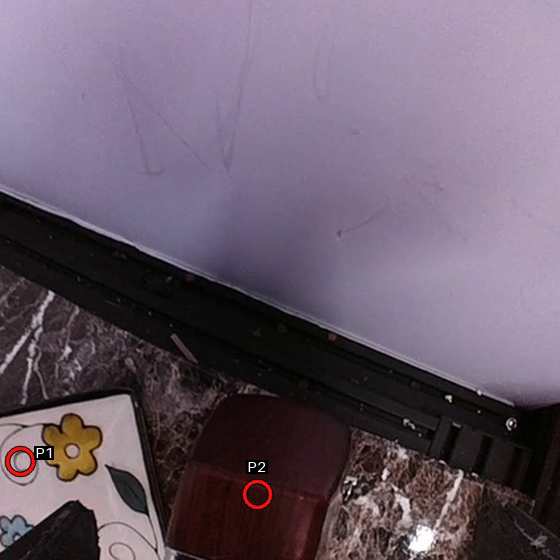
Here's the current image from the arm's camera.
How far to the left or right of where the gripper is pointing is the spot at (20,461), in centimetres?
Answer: 19.5 centimetres left.
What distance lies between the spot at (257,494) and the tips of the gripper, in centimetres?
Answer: 1.5 centimetres.
